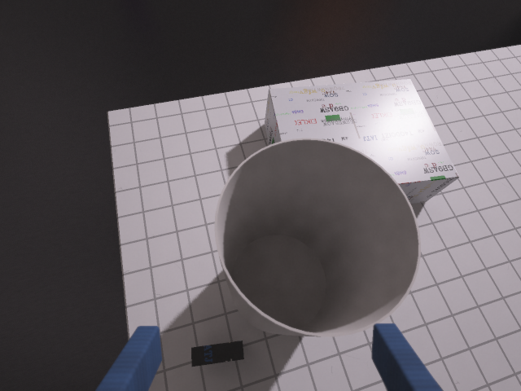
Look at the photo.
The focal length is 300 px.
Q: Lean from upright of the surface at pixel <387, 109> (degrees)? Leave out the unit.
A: 90
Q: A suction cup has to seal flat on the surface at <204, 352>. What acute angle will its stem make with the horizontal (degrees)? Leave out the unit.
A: 90
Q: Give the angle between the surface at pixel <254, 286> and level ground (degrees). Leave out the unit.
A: 0
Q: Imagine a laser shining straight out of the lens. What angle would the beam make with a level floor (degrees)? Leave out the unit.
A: 64
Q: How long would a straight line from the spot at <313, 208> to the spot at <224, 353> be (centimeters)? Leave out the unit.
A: 13
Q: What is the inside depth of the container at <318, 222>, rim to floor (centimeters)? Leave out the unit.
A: 17
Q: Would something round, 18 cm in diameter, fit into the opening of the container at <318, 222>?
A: No.
